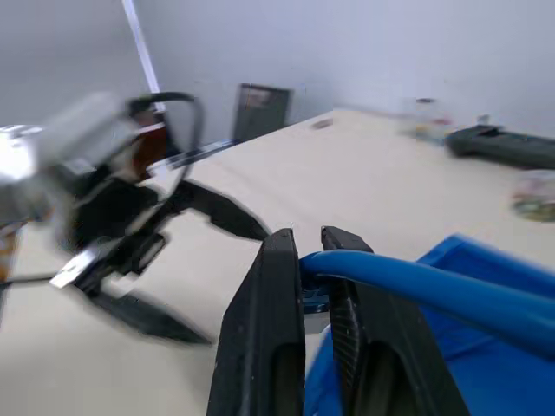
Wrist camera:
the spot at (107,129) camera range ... 16.5 cm
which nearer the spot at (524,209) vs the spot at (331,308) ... the spot at (331,308)
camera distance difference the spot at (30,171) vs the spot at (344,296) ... 11.0 cm
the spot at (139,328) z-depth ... 18.2 cm
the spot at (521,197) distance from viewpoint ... 45.2 cm
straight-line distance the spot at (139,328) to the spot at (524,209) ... 47.8 cm
